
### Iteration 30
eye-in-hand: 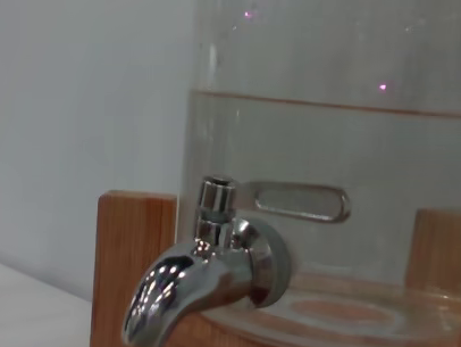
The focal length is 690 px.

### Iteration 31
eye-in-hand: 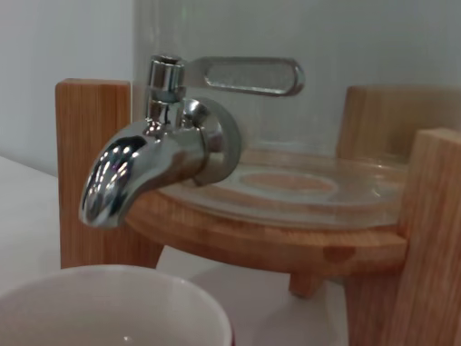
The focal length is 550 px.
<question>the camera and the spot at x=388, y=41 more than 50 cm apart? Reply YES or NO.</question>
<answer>NO.</answer>
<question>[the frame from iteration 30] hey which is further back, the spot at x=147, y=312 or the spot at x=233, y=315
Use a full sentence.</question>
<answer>Comparing the spot at x=147, y=312 with the spot at x=233, y=315, the object at greater depth is the spot at x=233, y=315.</answer>
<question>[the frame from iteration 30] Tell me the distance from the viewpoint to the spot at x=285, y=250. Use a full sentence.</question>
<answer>Measured from the camera, the spot at x=285, y=250 is 24.8 cm away.</answer>
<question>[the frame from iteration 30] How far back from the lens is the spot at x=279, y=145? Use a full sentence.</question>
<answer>From the lens, the spot at x=279, y=145 is about 24.7 cm away.</answer>
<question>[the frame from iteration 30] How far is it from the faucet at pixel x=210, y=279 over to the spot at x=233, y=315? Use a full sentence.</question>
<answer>The distance from the faucet at pixel x=210, y=279 to the spot at x=233, y=315 is 4.0 cm.</answer>
